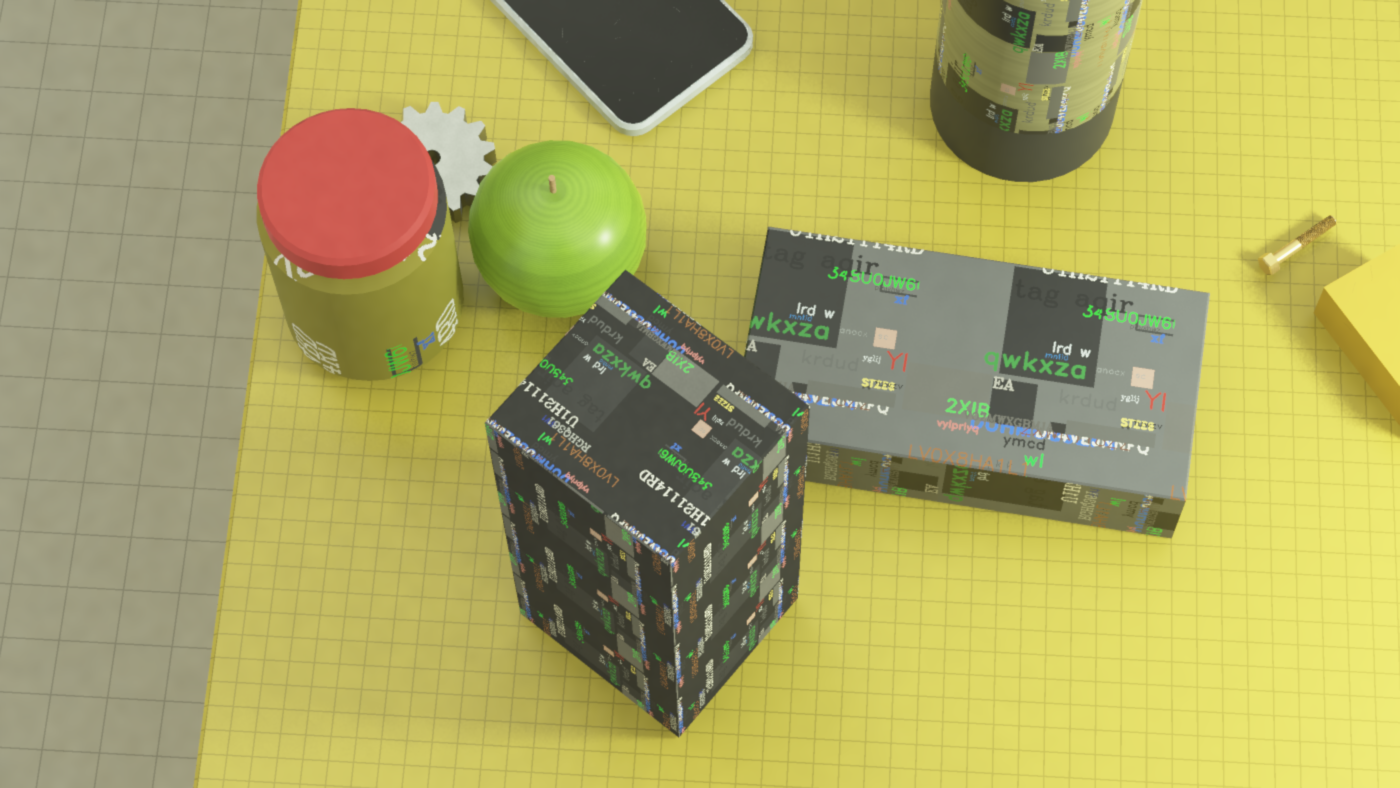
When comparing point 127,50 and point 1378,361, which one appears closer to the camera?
point 1378,361

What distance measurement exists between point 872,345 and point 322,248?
0.697 feet

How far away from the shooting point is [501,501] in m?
1.030

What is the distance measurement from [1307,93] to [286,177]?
0.424m

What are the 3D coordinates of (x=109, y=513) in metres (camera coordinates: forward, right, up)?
(1.875, -0.371, -0.075)

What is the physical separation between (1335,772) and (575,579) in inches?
11.71

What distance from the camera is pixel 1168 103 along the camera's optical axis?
1225mm

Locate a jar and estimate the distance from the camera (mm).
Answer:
(360, 244), 1086 mm

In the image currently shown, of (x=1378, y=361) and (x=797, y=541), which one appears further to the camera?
(x=1378, y=361)

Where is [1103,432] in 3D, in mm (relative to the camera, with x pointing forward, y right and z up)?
(1123, 152, -14)

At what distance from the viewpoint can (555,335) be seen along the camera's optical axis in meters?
1.185

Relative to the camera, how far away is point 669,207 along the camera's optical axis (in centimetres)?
120.8

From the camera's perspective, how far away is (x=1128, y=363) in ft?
3.721

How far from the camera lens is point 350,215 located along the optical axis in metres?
1.091

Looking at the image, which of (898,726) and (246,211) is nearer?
(898,726)

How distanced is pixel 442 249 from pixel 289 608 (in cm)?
15.0

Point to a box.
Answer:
(984,379)

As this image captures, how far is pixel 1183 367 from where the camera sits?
113.3 centimetres

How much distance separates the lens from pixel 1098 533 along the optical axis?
3.771ft
